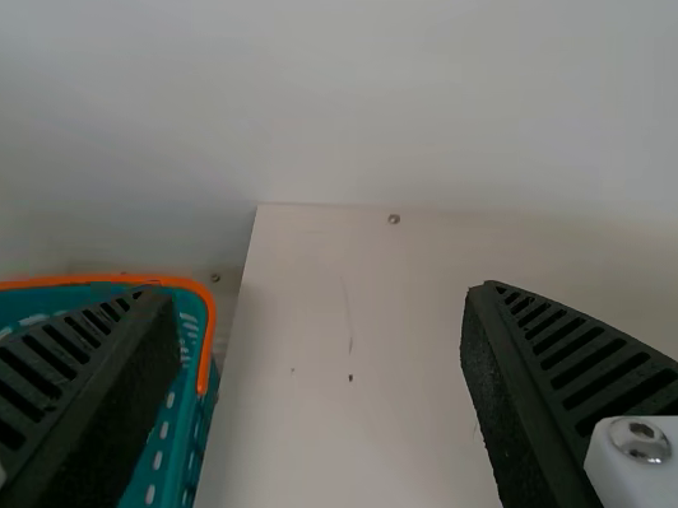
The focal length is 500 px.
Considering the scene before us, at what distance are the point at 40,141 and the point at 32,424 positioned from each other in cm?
67.1

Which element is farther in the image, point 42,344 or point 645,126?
point 645,126

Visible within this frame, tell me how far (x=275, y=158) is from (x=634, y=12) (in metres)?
0.419

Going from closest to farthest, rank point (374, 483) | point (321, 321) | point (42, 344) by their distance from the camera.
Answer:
point (42, 344) → point (374, 483) → point (321, 321)

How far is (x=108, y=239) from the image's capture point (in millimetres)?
781

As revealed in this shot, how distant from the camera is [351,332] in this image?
573mm

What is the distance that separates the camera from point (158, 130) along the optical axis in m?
0.613

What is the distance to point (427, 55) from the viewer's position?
51.6 centimetres

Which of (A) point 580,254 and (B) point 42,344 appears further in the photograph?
(A) point 580,254

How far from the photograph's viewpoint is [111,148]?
25.14 inches

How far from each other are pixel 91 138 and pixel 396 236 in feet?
1.333

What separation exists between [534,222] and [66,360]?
65.6 centimetres

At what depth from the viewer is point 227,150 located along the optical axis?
0.631 m

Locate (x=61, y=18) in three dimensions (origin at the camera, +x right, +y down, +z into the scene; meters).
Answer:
(-0.283, -0.241, 0.512)

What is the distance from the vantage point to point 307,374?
0.545 metres

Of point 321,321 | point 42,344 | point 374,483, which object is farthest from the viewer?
point 321,321

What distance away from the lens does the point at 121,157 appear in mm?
649

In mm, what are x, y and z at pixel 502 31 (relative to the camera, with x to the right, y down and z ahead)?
(165, -224, 491)

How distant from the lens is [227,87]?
1.840 ft

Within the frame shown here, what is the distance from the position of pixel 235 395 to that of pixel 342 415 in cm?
11.7

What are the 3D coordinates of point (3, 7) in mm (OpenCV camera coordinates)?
(-338, -249, 508)

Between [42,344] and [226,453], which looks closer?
[42,344]

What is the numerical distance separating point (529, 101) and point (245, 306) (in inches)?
15.98
